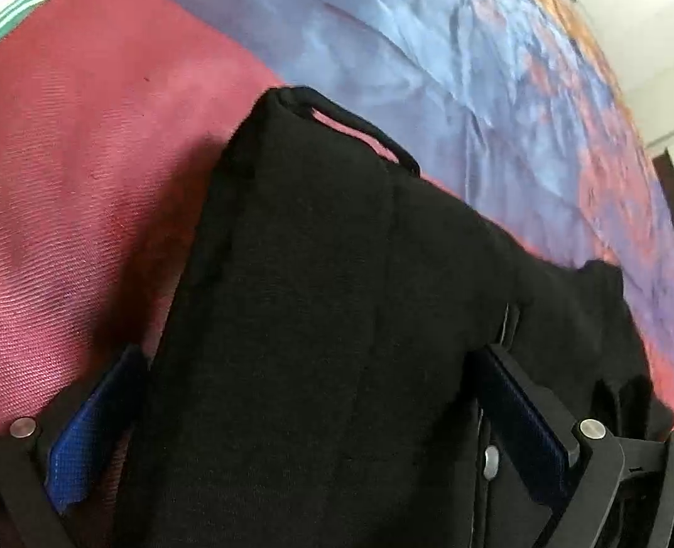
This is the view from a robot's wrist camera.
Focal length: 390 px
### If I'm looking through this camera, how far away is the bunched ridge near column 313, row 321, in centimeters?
I'd estimate 8.0 centimeters.

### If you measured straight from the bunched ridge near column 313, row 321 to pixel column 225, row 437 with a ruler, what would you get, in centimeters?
Just about 3.0 centimeters.

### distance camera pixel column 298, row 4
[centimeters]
I'd estimate 14.9 centimeters.

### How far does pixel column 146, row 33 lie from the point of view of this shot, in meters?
Roughly 0.099 meters from the viewpoint.

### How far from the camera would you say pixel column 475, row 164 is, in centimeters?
Pixel column 475, row 164 sits about 20.6 centimeters away.

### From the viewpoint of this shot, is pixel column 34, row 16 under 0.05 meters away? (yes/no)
no

